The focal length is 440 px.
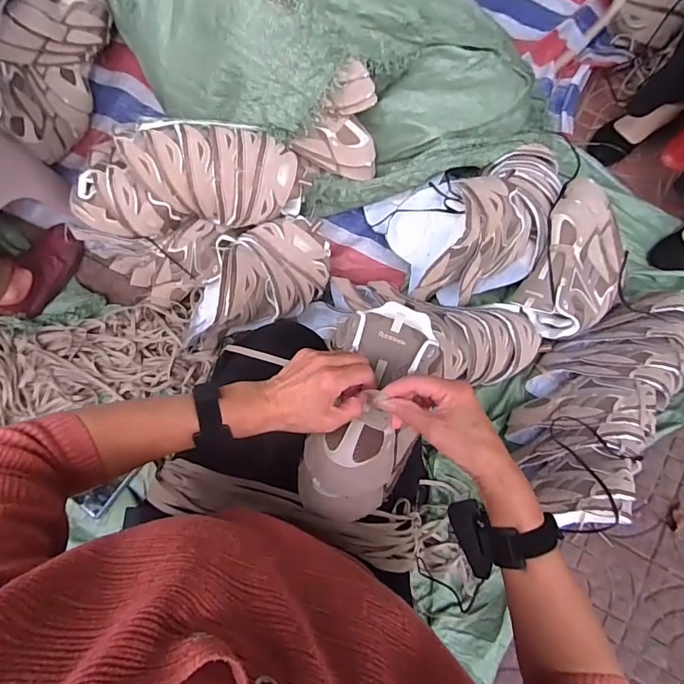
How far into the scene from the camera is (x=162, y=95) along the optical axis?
2.883 feet

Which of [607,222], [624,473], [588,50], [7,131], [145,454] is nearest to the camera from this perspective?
[145,454]

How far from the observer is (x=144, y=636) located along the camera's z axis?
0.21 metres

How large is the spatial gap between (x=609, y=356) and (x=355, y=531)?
1.956ft

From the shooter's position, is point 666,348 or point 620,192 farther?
point 620,192

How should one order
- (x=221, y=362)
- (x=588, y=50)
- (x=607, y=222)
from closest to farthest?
1. (x=221, y=362)
2. (x=607, y=222)
3. (x=588, y=50)

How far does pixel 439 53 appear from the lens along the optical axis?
2.765 feet

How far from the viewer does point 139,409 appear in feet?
1.30

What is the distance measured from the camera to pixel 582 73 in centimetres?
100.6

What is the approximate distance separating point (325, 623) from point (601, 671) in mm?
238

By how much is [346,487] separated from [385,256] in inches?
24.61

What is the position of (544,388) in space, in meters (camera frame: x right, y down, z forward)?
(0.404, 0.093, 0.887)

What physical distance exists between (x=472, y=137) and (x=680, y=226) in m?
0.52

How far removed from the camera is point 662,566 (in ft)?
2.72

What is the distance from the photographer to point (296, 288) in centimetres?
82.4

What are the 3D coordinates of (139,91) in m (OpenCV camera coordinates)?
(-0.496, -0.614, 1.089)

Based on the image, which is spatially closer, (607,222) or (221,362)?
(221,362)

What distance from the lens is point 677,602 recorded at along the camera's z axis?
0.81 meters

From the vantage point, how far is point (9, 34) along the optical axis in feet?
2.90

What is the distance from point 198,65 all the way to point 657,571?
125.4cm

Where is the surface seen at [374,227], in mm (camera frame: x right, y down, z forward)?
(71, -247, 960)

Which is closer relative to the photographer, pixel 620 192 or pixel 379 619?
pixel 379 619

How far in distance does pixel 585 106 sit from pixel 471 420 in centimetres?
100.7
